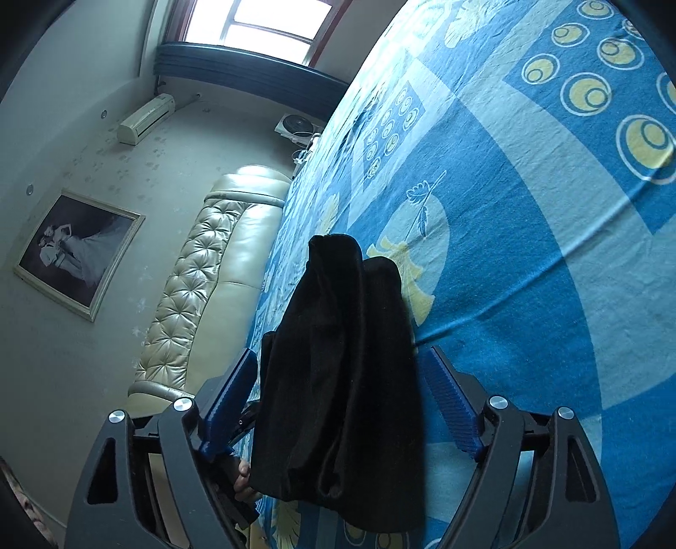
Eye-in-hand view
From the camera, how far is the spot at x=295, y=79?
a. 179.1 inches b. 262.2 inches c. 83.6 inches d. 122.4 inches
Answer: c. 83.6 inches
Which lies at the greater depth: the spot at x=129, y=261 or the spot at x=201, y=432?
a. the spot at x=129, y=261 b. the spot at x=201, y=432
Answer: a. the spot at x=129, y=261
What's the distance from my viewpoint to the spot at x=418, y=406?
a. 3.0 inches b. 8.3 inches c. 1.8 inches d. 5.0 inches
Answer: d. 5.0 inches
